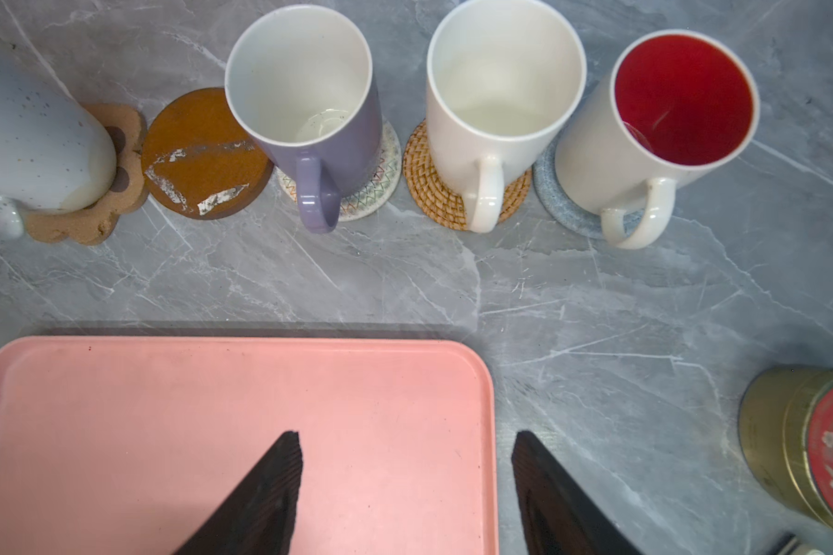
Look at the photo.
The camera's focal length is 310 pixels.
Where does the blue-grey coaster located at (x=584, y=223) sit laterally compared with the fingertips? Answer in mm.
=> 142 mm right.
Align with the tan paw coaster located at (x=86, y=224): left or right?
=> Left.
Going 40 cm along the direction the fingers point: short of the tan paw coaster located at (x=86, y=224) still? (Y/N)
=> N.
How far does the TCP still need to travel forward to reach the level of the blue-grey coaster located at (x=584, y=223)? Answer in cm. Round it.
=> 18 cm.
